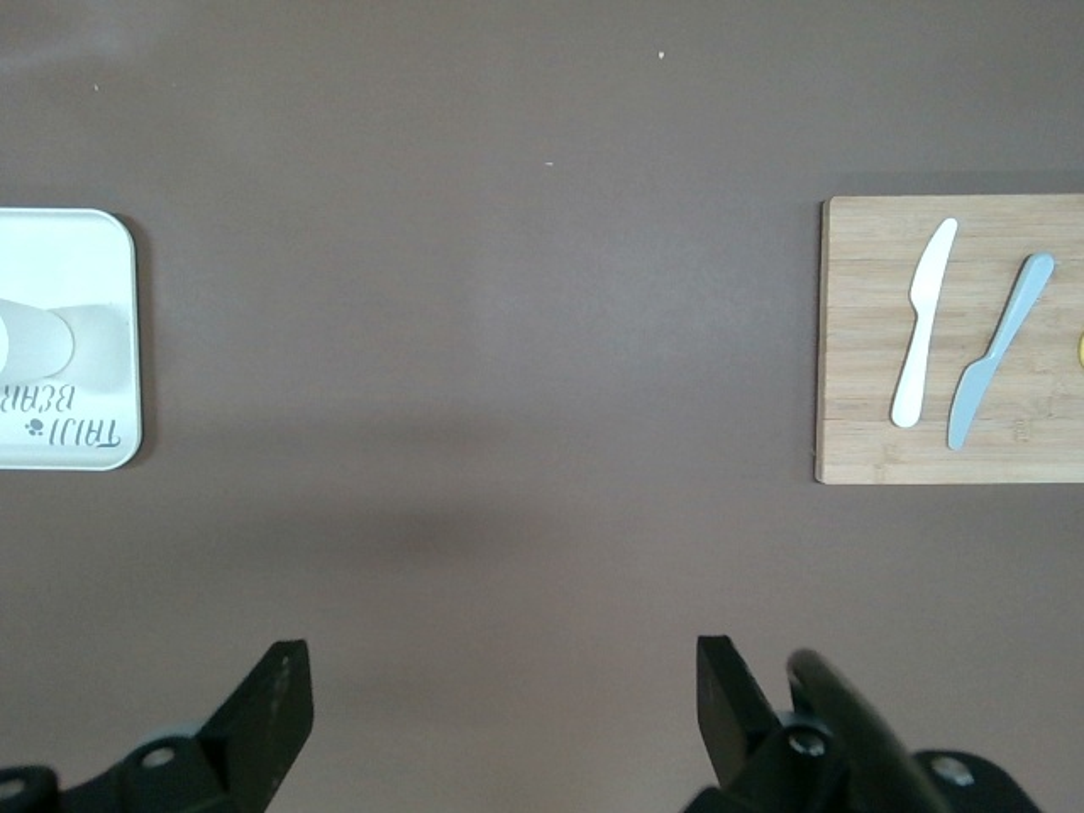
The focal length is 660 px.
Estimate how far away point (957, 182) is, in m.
0.539
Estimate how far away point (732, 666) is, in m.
0.130
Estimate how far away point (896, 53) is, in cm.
53.1
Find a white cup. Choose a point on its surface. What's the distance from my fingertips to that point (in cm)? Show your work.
Where the fingertips would meet: at (502, 647), depth ≈ 16.4 cm
White cup: at (36, 337), depth ≈ 51.4 cm
Ahead = object depth − fingertip depth = 51.4 − 16.4 = 35.0 cm
Right of the fingertips ≈ -39.3 cm
Down from the fingertips ≈ -11.6 cm
Distance = √(ahead² + right² + down²) = √(35.0² + (-39.3)² + (-11.6)²) = 53.9 cm
